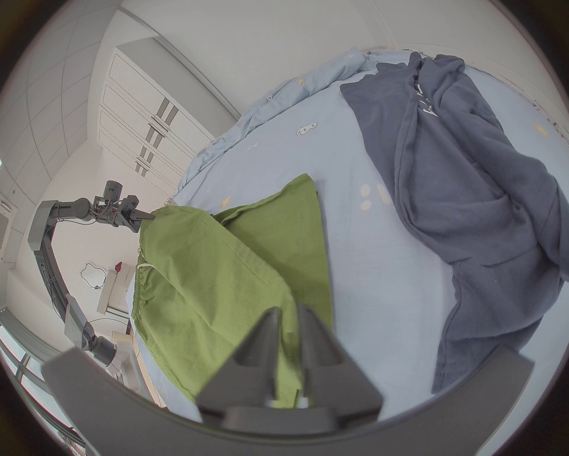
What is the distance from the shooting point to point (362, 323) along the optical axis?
0.086 meters

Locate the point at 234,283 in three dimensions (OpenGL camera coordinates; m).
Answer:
(-0.048, -0.054, -0.142)

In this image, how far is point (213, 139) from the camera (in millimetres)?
1241

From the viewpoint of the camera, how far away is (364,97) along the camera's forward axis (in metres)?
0.219

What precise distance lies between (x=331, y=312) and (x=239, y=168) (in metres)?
0.411

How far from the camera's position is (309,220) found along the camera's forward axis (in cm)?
14.8

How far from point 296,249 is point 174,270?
16.7cm

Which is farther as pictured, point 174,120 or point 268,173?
point 174,120

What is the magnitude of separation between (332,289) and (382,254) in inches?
1.83

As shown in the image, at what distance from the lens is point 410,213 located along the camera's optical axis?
0.095 meters

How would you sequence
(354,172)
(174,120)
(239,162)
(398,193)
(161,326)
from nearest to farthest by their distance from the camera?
(398,193) → (354,172) → (161,326) → (239,162) → (174,120)

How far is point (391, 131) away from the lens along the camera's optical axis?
0.466 feet

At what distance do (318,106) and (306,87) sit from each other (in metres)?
0.225

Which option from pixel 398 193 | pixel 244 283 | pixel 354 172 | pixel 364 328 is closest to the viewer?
pixel 364 328

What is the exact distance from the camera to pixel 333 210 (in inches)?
5.86

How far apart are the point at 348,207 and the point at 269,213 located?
0.093 meters

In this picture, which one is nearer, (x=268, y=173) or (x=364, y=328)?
(x=364, y=328)

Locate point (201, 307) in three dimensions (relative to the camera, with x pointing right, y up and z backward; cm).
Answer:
(-8.8, -8.5, -14.2)

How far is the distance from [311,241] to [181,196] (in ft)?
3.353

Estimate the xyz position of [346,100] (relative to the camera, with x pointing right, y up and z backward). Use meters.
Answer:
(0.141, 0.285, -0.265)

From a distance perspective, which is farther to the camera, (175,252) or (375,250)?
(175,252)

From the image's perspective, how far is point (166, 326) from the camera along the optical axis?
0.609 feet

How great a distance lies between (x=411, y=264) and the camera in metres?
0.086
